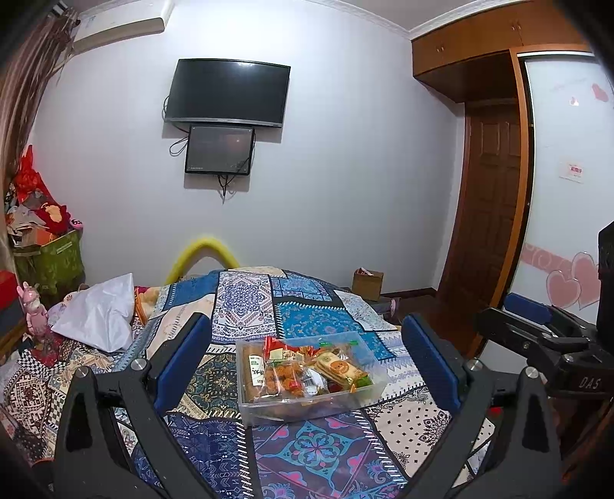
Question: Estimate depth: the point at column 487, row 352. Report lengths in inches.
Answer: 39.0 in.

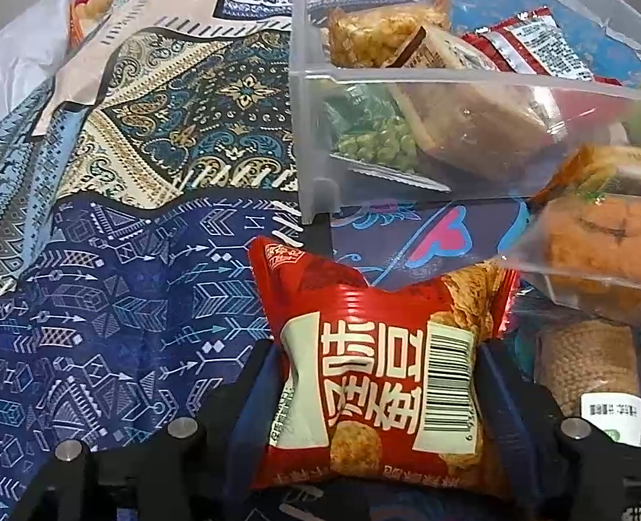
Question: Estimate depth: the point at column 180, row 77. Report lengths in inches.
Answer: 10.8 in.

